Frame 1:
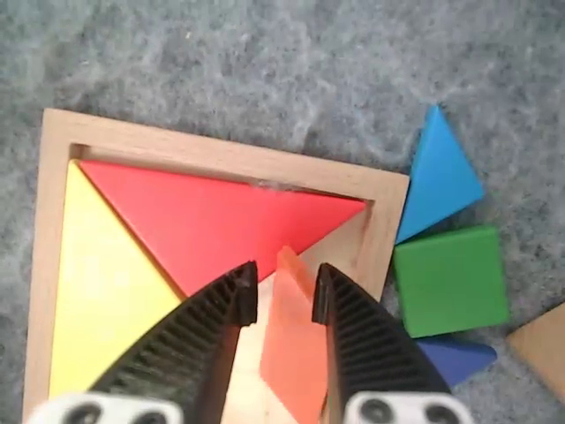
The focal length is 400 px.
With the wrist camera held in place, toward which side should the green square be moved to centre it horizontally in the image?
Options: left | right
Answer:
left
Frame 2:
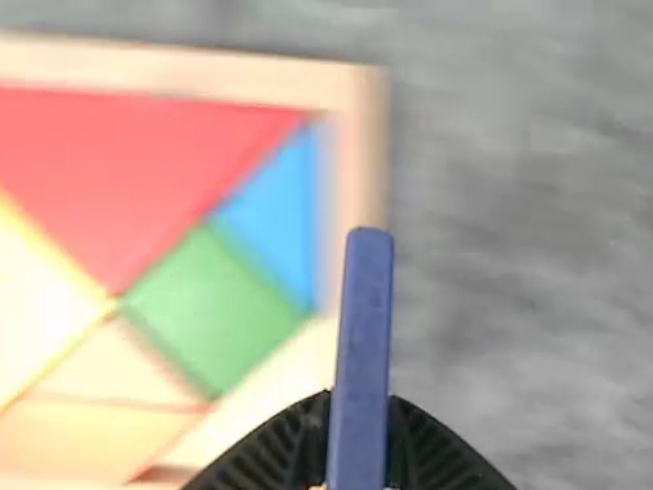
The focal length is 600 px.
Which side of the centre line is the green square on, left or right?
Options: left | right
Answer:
left
